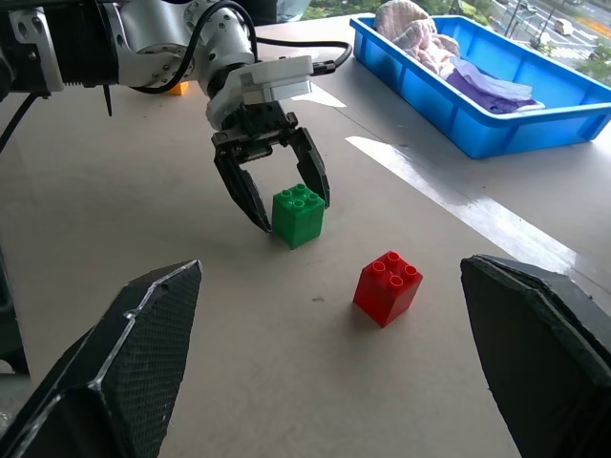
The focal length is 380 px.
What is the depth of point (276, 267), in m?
0.28
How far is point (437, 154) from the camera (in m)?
0.42
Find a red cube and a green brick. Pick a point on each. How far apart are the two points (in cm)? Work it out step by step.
Red cube: at (389, 281), depth ≈ 23.7 cm
Green brick: at (298, 210), depth ≈ 27.9 cm
Difference across the image ≈ 7.4 cm
Depth difference = 27.9 - 23.7 = 4.2 cm
Straight-line distance = √(difference across the image² + depth difference²) = √(7.4² + 4.2²) = 8.5 cm
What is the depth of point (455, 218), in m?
0.34
